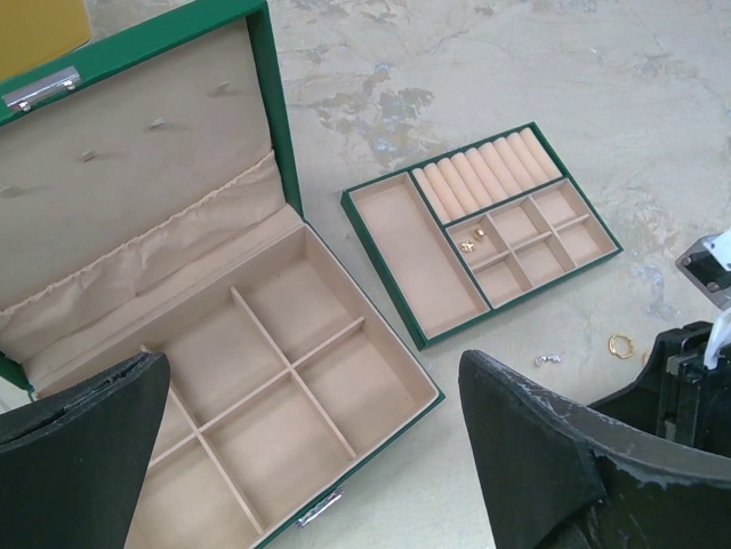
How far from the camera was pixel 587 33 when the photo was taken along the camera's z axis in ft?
1.961

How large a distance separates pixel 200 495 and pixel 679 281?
1.544 feet

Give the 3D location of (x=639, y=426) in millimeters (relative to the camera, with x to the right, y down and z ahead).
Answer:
(190, 106, 351)

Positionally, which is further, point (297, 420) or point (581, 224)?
point (581, 224)

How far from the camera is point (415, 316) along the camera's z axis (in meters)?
0.415

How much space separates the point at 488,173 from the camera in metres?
0.475

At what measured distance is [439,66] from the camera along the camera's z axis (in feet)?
1.781

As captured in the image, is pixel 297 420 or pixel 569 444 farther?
pixel 297 420

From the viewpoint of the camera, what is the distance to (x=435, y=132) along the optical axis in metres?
0.509

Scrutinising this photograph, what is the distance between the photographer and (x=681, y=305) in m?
0.478

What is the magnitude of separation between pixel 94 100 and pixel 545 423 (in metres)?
0.244

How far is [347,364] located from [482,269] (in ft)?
0.499

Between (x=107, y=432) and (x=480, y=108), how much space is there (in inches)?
19.97

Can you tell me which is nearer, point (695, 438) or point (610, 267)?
point (695, 438)

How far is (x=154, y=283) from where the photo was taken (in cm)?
34.0

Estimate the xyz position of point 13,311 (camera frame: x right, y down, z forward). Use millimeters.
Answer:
(-209, 22, 276)

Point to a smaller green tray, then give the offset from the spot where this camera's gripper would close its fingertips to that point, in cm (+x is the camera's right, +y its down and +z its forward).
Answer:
(417, 286), offset (6.1, -1.6, 29.0)

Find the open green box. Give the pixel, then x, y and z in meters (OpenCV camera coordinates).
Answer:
(271, 114), at (-0.061, -0.102, 0.311)

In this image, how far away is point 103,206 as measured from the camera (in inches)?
10.85
